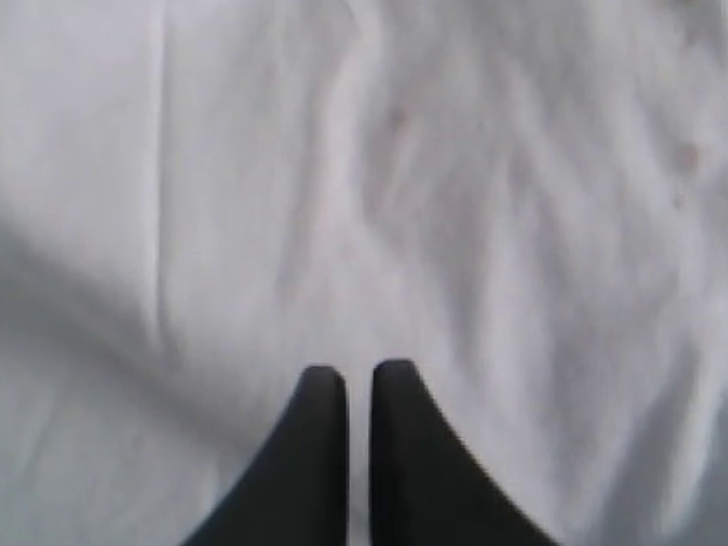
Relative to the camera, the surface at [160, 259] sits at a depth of 7.4 inches.
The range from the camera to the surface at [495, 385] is 6.9 inches.
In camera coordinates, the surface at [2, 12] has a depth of 7.7 inches.
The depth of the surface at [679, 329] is 6.8 inches.
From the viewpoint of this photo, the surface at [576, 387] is 6.9 inches away.
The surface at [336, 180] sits 7.2 inches from the camera.
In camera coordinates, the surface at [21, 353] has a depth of 7.5 inches.
